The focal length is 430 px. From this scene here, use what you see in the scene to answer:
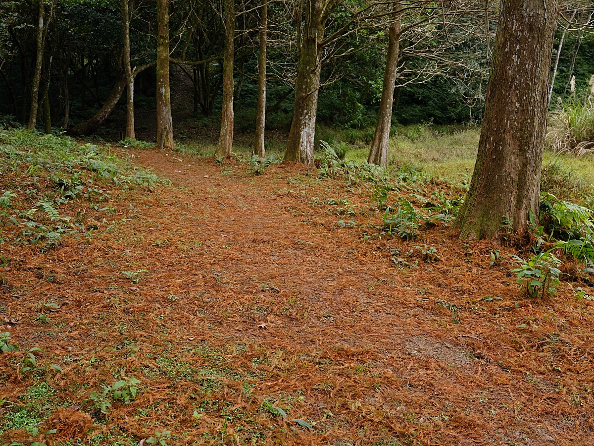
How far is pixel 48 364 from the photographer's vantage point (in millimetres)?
2828

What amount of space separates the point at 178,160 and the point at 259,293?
9080 mm

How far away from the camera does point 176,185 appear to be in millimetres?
8875

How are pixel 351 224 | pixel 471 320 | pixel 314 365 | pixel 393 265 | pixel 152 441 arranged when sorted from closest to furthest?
pixel 152 441
pixel 314 365
pixel 471 320
pixel 393 265
pixel 351 224

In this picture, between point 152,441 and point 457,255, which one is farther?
point 457,255

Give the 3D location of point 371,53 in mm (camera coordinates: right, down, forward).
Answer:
(3085, -6975, 17516)

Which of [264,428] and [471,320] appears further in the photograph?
[471,320]

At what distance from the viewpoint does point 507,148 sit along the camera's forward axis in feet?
16.8

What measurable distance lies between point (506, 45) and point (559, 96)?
64.5ft

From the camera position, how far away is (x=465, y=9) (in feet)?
29.8

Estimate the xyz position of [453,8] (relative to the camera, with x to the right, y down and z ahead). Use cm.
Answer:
(380, -522, 1037)

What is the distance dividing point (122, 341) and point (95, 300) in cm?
75

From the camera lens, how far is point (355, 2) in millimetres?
14117

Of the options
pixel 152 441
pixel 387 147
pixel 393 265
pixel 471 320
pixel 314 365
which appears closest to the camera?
pixel 152 441

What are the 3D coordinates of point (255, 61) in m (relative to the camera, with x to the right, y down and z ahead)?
(-2.42, -9.32, 24.64)

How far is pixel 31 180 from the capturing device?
20.9ft

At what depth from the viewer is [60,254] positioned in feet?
15.0

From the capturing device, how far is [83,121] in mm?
25016

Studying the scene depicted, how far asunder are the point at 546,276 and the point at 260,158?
27.5ft

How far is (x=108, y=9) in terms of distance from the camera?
63.9 feet

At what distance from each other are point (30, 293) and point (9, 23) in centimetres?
1851

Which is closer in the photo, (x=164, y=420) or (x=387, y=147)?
(x=164, y=420)

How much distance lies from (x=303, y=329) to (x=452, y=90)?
18.8 metres
